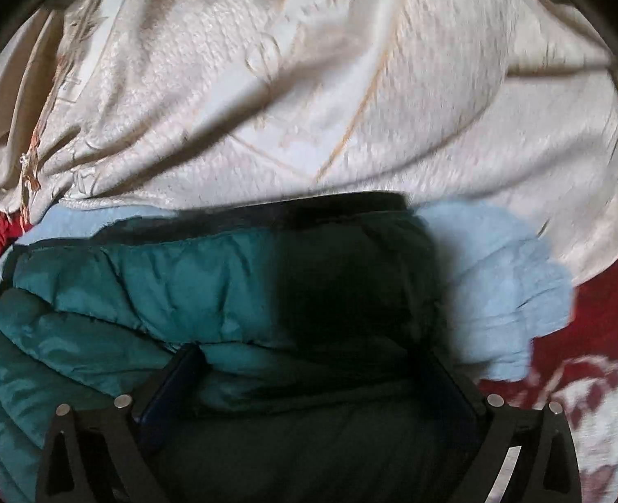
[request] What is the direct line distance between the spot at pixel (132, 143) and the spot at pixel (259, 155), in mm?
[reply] About 118 mm apart.
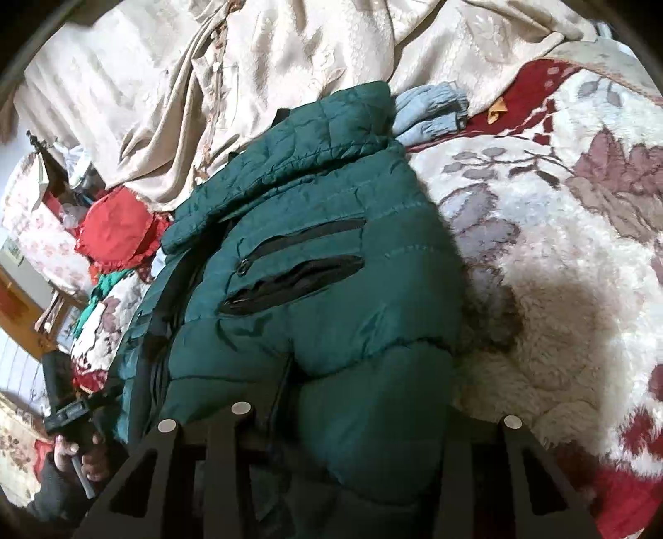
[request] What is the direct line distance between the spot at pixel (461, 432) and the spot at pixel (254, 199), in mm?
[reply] About 305 mm apart.
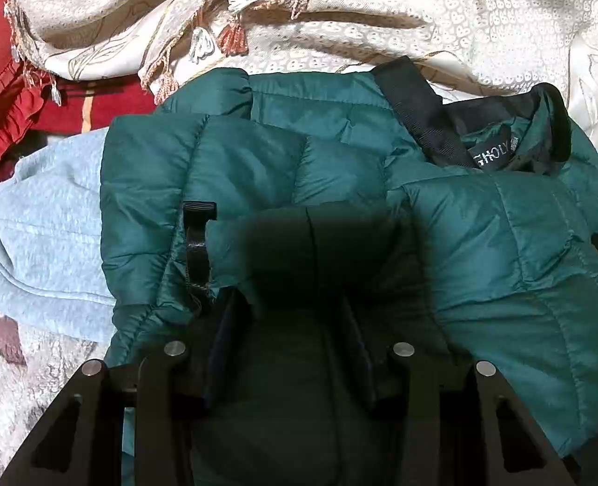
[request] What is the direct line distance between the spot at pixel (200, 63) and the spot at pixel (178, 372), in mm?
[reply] About 209 mm apart.
